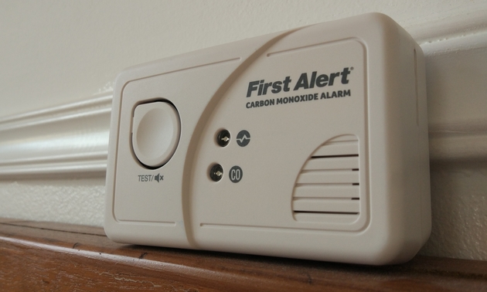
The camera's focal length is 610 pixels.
the oval test button @ (155,133) width	1.9 cm.
width across the speaker vent grille	2.1 cm.
the first alert logo text tip-to-tip length	3.5 cm.
the oval test button @ (155,133) distance to camera	24.5 cm.
length of the oval test button @ (155,133)	2.7 cm.
the first alert logo text distance to camera	21.1 cm.
